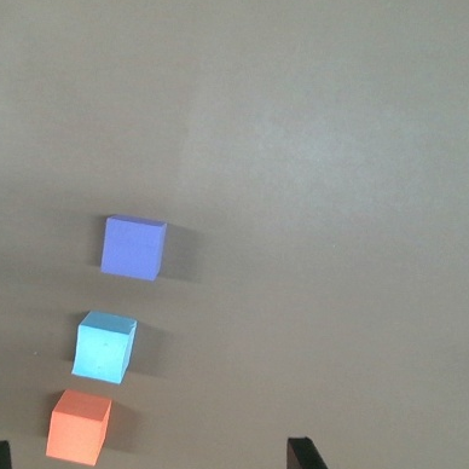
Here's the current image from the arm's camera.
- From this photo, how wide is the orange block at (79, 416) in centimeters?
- approximately 6.7 cm
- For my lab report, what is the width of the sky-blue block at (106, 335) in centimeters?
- approximately 6.2 cm
